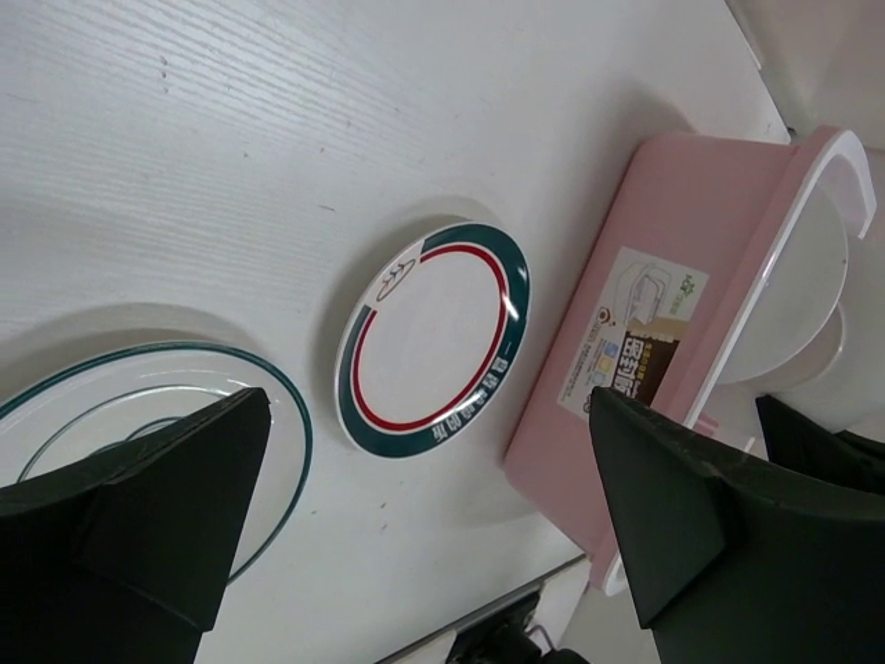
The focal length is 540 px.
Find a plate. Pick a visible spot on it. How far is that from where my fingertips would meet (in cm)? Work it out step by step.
Where the fingertips would meet: at (425, 398), depth: about 14.9 cm
Plate: at (434, 331), depth: about 37.9 cm
Forward = object depth - fingertip depth = 37.9 - 14.9 = 23.0 cm
Right of the fingertips: about -0.2 cm
Down from the fingertips: about -2.2 cm
Straight-line distance = sqrt(forward^2 + right^2 + down^2) = sqrt(23.0^2 + (-0.2)^2 + (-2.2)^2) = 23.1 cm
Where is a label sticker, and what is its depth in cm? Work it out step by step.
Location: (643, 311)
Opposite edges: (589, 322), (671, 357)
Size in the image = sqrt((671 - 589)^2 + (357 - 322)^2) = 89 px
Physical size: about 7.5 cm
Depth = focal length * physical size / size in the image = 540 * 7.5 / 89 = 45.5 cm
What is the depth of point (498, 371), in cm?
44.2
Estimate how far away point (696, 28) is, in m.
0.460
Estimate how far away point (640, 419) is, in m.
0.114
